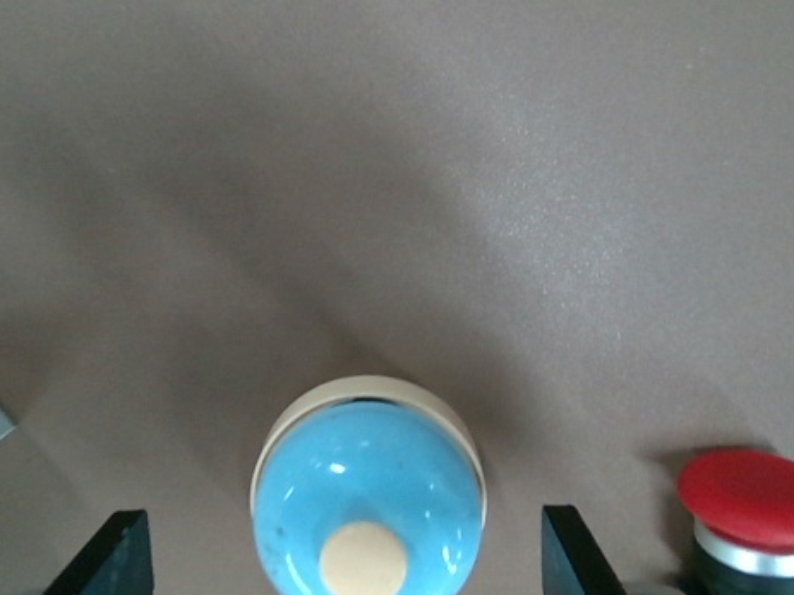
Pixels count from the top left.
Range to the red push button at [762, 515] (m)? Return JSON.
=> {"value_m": 0.158}
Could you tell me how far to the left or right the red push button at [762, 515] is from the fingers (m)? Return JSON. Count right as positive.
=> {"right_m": 0.100}
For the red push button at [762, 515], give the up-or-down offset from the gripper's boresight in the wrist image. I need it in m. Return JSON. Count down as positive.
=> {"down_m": -0.003}
